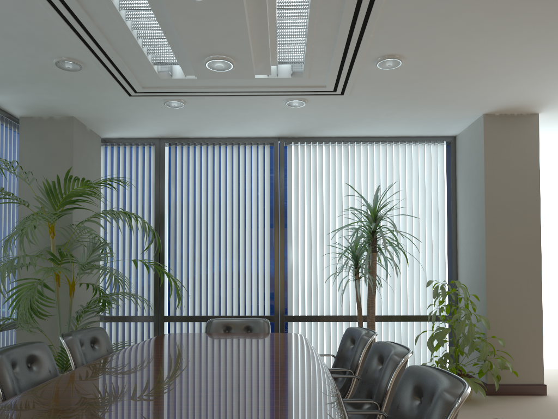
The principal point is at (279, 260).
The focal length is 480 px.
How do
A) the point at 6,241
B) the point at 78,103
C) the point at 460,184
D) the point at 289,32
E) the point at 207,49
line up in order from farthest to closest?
1. the point at 460,184
2. the point at 78,103
3. the point at 6,241
4. the point at 289,32
5. the point at 207,49

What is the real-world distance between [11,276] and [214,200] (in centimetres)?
254

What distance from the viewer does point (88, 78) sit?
14.0ft

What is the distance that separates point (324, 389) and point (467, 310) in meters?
3.22

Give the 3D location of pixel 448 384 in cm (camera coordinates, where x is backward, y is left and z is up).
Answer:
(-188, -66, -49)

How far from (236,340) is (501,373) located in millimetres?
3039

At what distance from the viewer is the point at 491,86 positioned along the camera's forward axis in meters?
4.48

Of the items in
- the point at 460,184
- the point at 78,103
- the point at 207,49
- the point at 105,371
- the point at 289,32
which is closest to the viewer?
the point at 105,371

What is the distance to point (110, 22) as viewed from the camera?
3.32 metres

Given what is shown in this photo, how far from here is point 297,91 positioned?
15.0 feet

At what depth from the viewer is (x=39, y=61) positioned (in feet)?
12.9

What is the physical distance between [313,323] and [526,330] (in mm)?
2431

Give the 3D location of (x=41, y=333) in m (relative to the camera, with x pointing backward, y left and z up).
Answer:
(-5.22, 2.58, -0.79)

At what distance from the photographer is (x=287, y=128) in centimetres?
574

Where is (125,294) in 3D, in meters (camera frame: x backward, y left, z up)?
(-4.41, 1.41, -0.31)

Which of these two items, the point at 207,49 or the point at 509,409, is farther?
the point at 509,409

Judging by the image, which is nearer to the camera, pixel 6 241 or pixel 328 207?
pixel 6 241

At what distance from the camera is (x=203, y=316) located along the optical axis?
19.9 feet

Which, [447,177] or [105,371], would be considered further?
[447,177]

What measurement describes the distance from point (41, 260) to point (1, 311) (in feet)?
2.32

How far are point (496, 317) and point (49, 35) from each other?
4889 mm

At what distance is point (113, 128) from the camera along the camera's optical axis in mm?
5724

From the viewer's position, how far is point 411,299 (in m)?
6.13
